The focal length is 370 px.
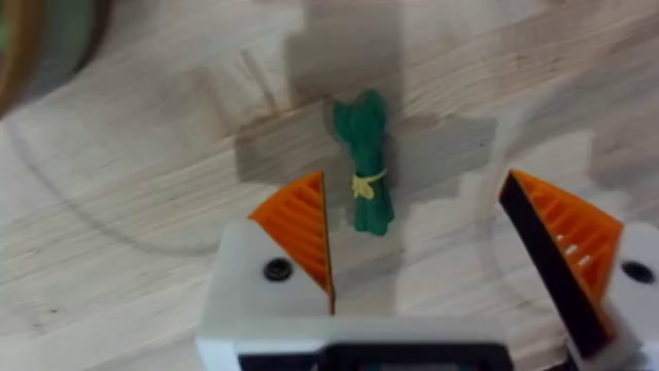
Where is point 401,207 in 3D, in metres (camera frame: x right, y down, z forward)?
(0.056, 0.014, 0.281)

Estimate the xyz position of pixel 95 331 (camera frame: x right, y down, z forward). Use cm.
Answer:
(-17.3, 10.6, 28.0)

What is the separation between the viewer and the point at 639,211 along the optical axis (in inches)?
12.28

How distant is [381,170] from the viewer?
0.251m

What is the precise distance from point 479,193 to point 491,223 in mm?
29

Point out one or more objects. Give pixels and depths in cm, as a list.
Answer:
- vegetable (363, 166): 24.7 cm

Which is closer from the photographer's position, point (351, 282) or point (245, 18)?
point (245, 18)

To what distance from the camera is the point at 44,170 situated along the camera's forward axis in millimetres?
239

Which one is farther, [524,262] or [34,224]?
[524,262]

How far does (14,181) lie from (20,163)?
0.043 ft

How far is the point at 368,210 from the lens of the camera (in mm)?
259

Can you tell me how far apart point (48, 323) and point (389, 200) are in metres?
0.263

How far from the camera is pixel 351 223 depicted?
0.279 metres

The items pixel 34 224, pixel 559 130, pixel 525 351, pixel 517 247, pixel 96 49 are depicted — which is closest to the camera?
pixel 96 49

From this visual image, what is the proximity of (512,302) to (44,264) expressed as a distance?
37.0 cm

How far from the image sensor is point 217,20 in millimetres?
224

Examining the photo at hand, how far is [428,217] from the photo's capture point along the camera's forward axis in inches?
11.55

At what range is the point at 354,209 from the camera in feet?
0.903
